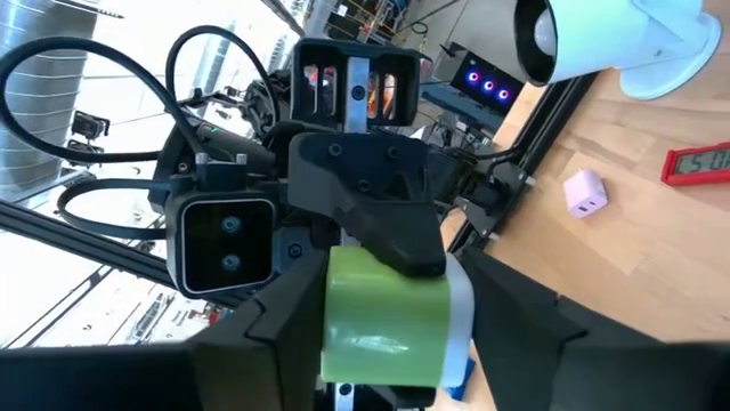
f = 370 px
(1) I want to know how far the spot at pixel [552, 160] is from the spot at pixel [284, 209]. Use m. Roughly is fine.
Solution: 0.52
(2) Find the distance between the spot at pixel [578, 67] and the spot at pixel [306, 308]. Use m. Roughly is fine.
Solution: 0.44
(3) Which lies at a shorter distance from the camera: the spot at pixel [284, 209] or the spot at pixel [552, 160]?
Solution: spot at pixel [284, 209]
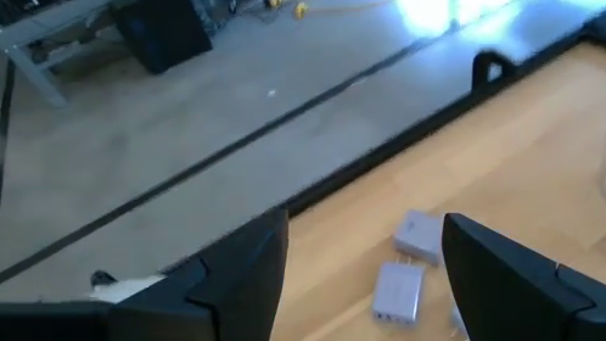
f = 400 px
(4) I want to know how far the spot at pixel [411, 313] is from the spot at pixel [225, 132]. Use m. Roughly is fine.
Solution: 1.87
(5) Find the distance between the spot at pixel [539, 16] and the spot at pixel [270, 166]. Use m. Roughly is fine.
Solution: 1.73
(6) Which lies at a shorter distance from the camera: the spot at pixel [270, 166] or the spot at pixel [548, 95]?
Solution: spot at pixel [548, 95]
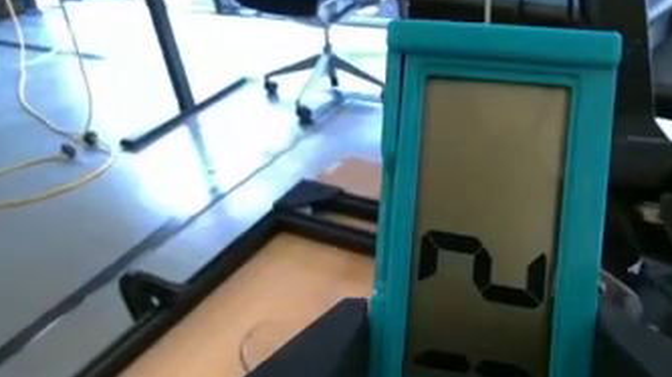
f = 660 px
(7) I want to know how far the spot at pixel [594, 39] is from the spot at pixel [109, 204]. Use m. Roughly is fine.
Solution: 2.68
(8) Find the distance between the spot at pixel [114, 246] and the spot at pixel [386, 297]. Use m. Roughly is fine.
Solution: 2.38
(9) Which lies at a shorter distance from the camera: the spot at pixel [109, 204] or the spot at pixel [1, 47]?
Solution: spot at pixel [109, 204]
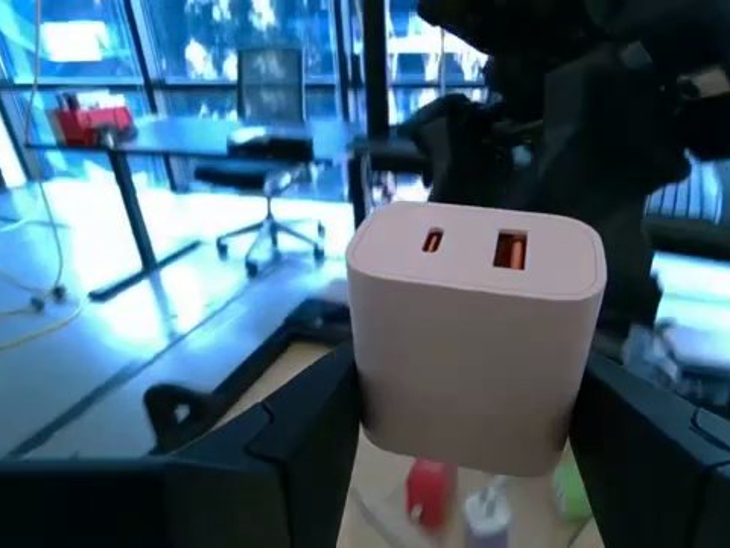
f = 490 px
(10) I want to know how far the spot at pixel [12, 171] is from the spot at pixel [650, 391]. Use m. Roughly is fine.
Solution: 5.52
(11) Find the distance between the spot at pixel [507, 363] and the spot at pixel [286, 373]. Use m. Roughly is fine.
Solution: 0.52
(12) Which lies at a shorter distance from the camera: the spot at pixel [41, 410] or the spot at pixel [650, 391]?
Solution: spot at pixel [650, 391]
